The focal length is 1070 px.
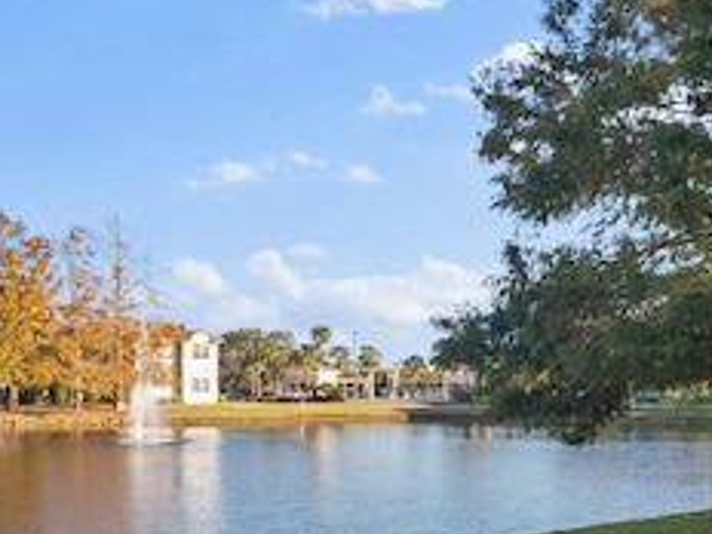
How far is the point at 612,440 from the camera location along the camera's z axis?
48.5 meters

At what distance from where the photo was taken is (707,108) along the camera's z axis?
14077mm

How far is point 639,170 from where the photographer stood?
14.1m

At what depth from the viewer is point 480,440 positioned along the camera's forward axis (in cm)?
5091

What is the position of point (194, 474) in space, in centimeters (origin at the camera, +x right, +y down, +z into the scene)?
(-478, 616, 3088)

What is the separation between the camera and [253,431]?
58456mm

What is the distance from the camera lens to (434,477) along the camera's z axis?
99.5 feet

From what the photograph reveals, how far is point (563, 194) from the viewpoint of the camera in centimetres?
1514

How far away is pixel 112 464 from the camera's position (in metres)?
34.0

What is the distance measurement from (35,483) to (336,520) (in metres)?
10.5

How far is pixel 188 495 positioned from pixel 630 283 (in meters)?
14.4

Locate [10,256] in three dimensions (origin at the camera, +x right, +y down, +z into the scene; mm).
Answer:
(-20901, -542, 63927)

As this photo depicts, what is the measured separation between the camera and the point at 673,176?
13407mm

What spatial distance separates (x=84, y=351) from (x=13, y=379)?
18.6ft

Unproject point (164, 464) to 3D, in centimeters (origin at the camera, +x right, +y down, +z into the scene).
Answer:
(-627, 649, 3403)

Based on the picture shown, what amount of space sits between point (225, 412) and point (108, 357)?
8.49 meters
